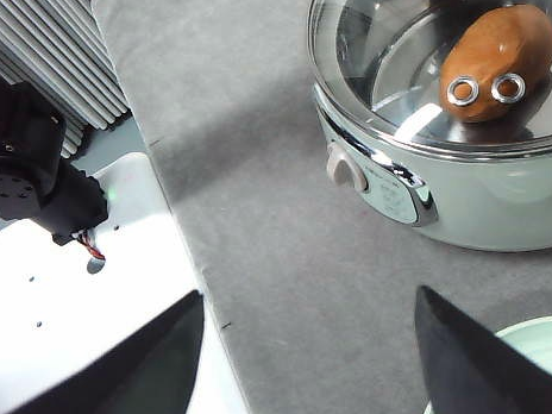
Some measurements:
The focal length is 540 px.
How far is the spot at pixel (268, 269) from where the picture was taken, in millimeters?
444 millimeters.
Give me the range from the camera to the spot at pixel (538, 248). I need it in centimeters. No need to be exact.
34 centimeters.
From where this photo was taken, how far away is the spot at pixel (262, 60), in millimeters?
562 millimeters.
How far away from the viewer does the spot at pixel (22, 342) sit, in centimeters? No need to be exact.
50 centimeters.
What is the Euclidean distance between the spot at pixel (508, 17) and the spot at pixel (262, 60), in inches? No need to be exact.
11 inches.
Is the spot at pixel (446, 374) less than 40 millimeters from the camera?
No.
